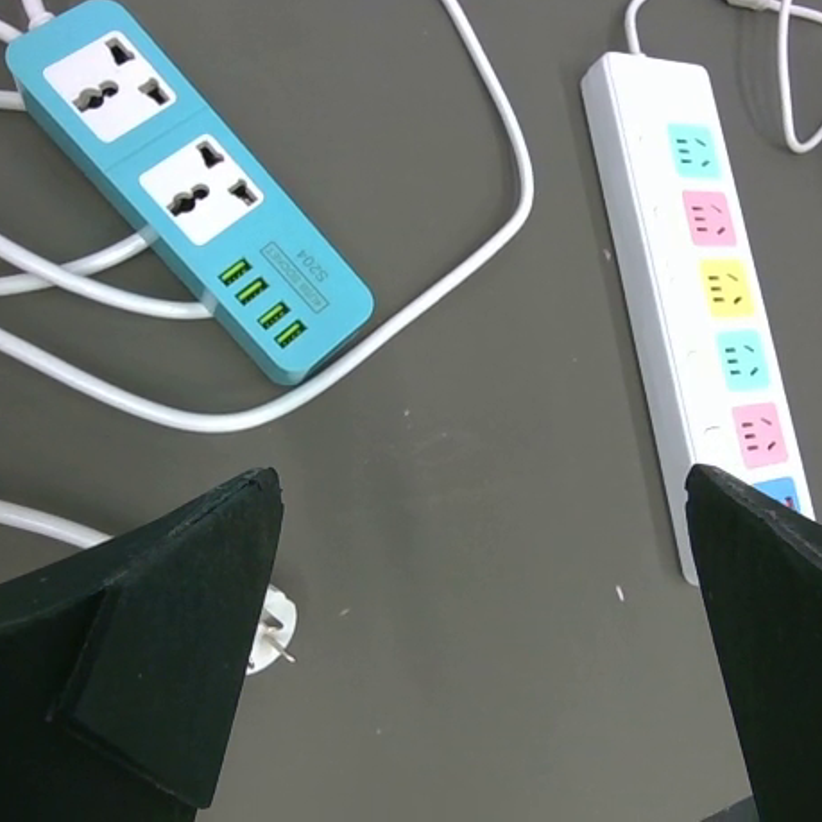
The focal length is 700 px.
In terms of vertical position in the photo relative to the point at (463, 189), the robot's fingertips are further down.
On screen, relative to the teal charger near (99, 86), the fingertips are lower.
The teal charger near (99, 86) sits 224mm from the gripper's fingertips.
